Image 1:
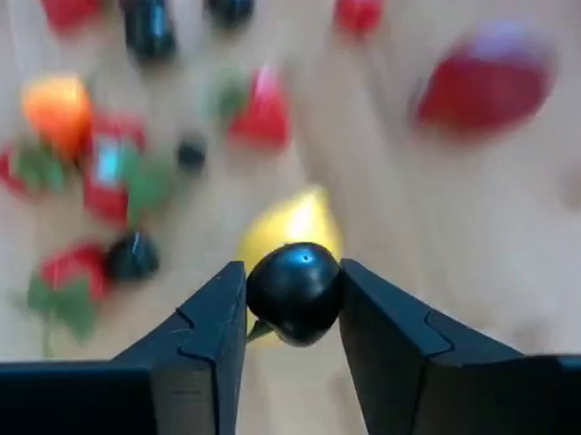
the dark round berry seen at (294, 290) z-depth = 3.6 in
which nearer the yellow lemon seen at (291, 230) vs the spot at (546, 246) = The yellow lemon seen at (291, 230)
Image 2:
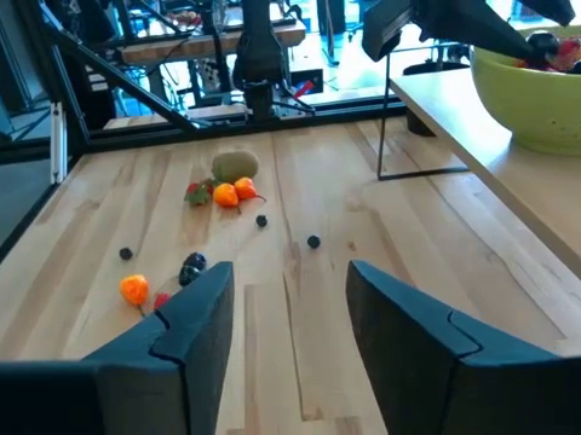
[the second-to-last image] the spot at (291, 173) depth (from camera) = 7.6 in
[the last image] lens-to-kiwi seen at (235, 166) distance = 22.9 in
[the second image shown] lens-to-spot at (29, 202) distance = 24.7 in
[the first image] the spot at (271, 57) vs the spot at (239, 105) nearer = The spot at (239, 105)
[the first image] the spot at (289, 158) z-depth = 7.7 in
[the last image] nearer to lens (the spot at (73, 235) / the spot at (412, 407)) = The spot at (412, 407)
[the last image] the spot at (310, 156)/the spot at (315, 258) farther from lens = The spot at (310, 156)
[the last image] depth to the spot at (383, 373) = 3.3 in
